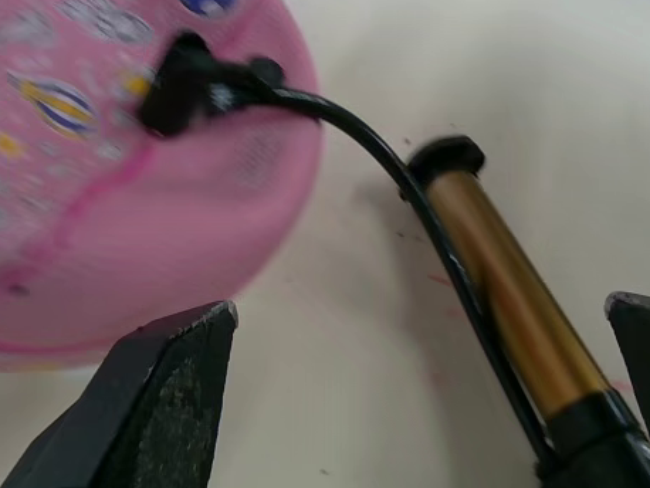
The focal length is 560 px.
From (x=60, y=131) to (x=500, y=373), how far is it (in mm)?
167

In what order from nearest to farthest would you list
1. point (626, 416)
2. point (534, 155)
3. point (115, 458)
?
1. point (115, 458)
2. point (626, 416)
3. point (534, 155)

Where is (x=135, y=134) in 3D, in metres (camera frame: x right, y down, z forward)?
(-0.054, -0.032, 0.167)

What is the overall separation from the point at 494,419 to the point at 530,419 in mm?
16

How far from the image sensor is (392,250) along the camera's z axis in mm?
262

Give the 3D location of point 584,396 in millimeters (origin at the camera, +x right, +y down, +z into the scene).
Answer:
(89, 52, 185)

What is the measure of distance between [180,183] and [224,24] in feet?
0.21

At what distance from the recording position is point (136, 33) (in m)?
0.18

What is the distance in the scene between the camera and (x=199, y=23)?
0.620 ft

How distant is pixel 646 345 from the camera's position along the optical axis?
0.287 feet

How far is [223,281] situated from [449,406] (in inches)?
4.25

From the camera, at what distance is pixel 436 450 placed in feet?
0.65

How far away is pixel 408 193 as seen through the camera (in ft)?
0.73

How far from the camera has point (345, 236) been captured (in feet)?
0.87

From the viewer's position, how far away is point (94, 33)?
0.570 ft

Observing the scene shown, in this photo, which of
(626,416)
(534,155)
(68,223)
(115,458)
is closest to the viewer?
(115,458)

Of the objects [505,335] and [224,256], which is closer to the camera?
[224,256]

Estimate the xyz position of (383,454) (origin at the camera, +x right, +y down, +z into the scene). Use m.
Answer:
(0.021, 0.075, 0.196)

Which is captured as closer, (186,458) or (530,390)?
(186,458)

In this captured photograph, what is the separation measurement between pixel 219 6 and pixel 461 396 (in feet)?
0.54

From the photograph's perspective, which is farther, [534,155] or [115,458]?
[534,155]

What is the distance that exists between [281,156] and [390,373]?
0.10 m

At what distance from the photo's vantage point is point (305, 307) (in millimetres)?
235
